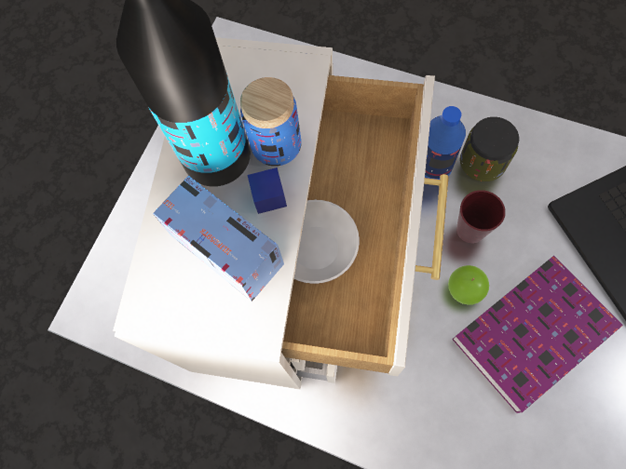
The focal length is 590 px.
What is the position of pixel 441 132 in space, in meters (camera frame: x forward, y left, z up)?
(0.967, -0.209, 0.167)

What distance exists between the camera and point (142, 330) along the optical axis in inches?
26.42

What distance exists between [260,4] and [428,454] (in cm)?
196.0

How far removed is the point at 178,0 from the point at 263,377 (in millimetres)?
564

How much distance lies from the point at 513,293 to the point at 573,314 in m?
0.098

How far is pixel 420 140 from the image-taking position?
2.468 ft

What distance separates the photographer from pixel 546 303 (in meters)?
0.987

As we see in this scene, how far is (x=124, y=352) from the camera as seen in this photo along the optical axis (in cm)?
102.5

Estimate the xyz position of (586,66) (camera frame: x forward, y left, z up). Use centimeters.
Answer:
(219.7, -100.9, 62.1)

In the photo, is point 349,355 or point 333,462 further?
point 333,462

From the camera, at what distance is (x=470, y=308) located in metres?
1.023

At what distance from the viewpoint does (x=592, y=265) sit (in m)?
1.026

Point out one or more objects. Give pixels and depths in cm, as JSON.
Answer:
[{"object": "jar", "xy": [489, 149], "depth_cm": 101.5}, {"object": "book", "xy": [537, 334], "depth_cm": 97.1}, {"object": "cup", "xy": [479, 215], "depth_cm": 106.0}]

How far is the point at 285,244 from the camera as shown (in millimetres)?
699

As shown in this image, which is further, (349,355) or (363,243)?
(363,243)

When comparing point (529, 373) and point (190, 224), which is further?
point (529, 373)

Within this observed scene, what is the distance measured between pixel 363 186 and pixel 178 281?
30.4 cm

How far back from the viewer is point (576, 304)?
0.985 m
